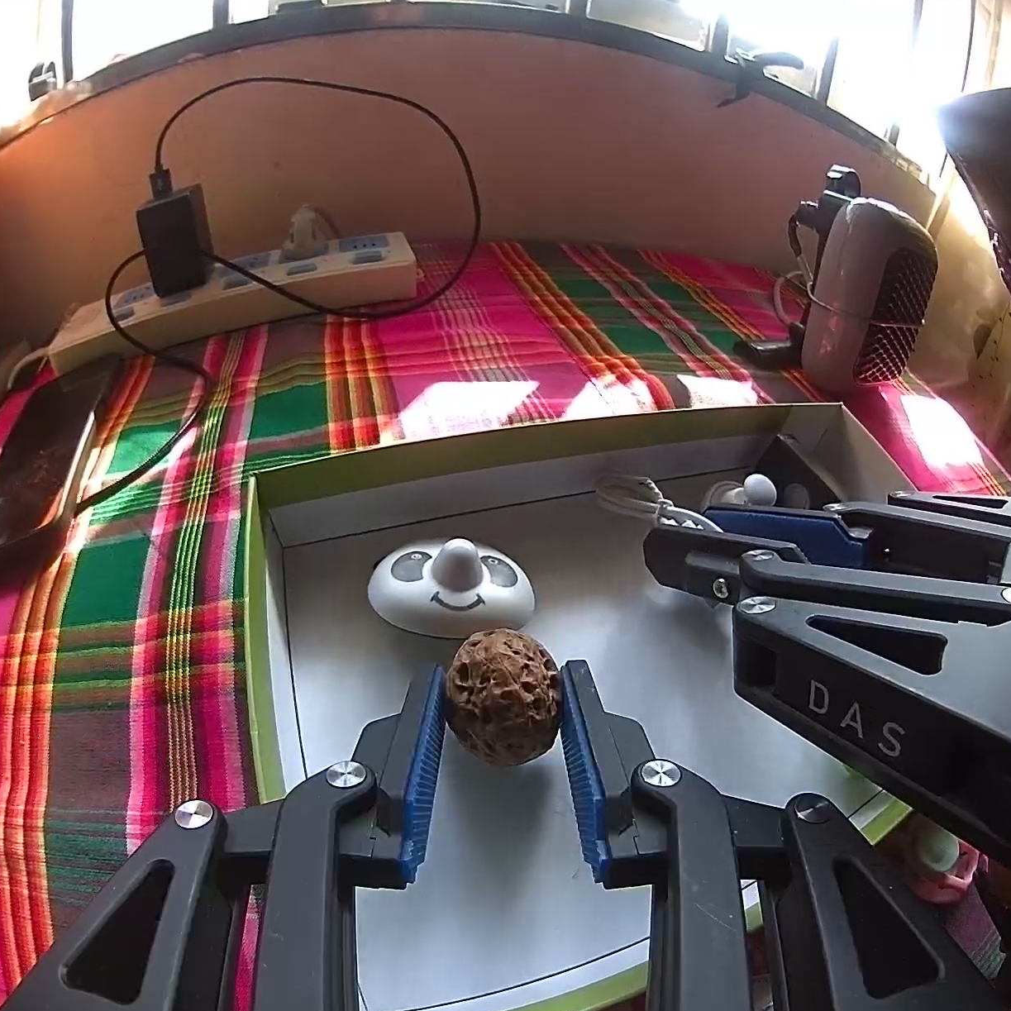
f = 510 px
If this photo were rotated a quarter turn anticlockwise, which part would the black charger located at column 174, row 245 end up in, bottom or top?
Answer: Bottom.
To swap the places of the white panda-face dome located at column 452, row 584 and the black charger located at column 174, row 245, which way in the image must the white panda-face dome located at column 452, row 584 move, left or right?
Answer: Left.
Zoomed in at the top of this image and scrolling down, which of the black charger located at column 174, row 245 or the white panda-face dome located at column 452, row 584 comes into view first?
Answer: The black charger.
Suppose the white panda-face dome located at column 452, row 584 and the black charger located at column 174, row 245 were shifted, keeping their distances from the camera, so it looked straight through both. Which would be in front, the black charger located at column 174, row 245 or the white panda-face dome located at column 452, row 584?
Answer: The white panda-face dome.
